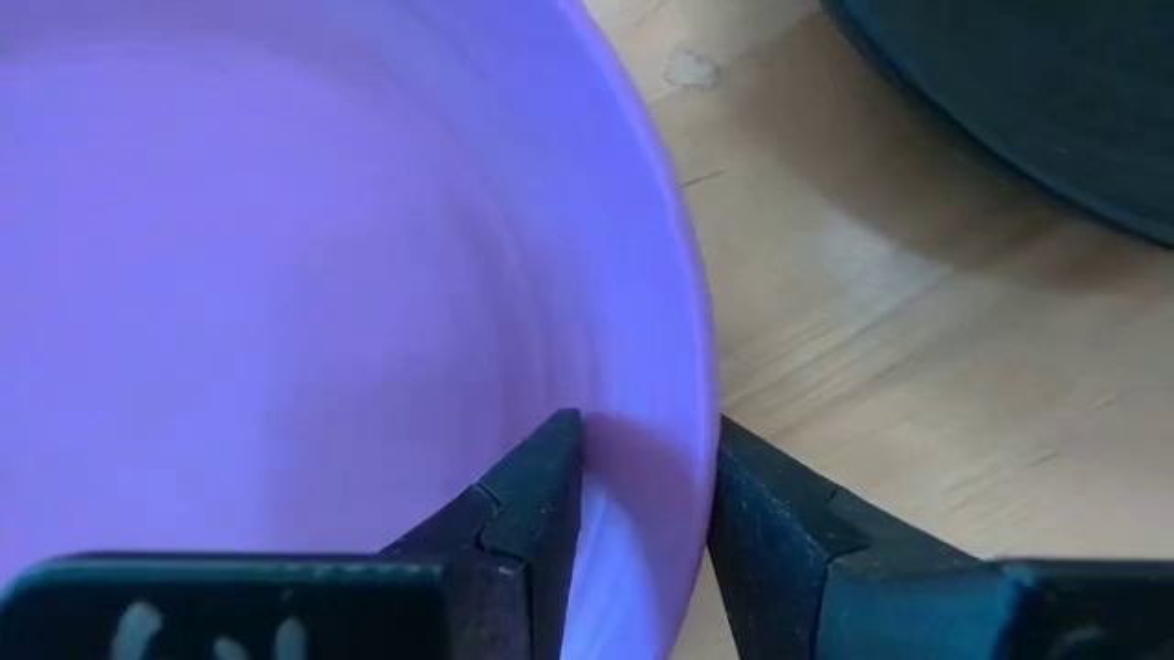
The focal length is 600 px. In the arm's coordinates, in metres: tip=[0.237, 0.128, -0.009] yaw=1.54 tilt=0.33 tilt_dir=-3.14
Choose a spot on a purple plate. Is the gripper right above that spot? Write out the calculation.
Purple plate: pixel (276, 275)
Going straight down, the gripper lands at: (646, 438)
Offset right in the picture: about -0.068 m
Offset up in the picture: about 0.030 m
Picture right, in the arm's axes = (cos(yaw), sin(yaw)) = (cos(1.54), sin(1.54)) = (0.031, 1.000)
Picture up, in the arm's axes = (-sin(yaw), cos(yaw)) = (-1.000, 0.031)
Move = offset right * picture right + offset up * picture up = -0.068 * (0.031, 1.000) + 0.030 * (-1.000, 0.031) = (-0.032, -0.067) m
New position = tip + move = (0.237, 0.128) + (-0.032, -0.067) = (0.205, 0.061) m
Distance to move = sqrt((-0.032)^2 + (-0.067)^2) = 0.074 m
Lined up (within 0.02 m)? 0.074 >= 0.02, so no
